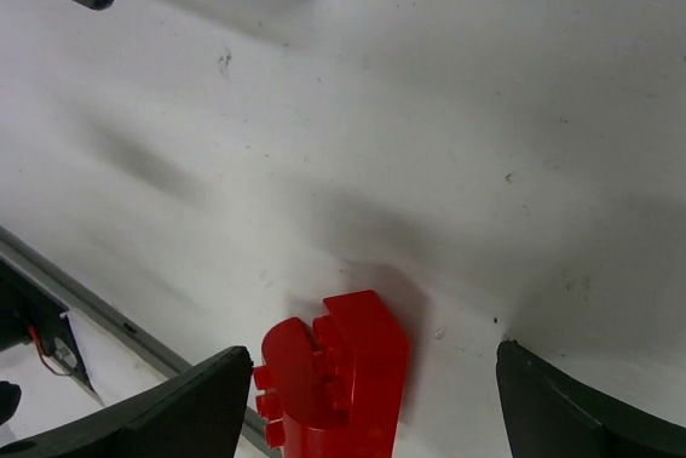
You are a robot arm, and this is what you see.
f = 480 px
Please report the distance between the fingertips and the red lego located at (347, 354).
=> Something like 8 mm.
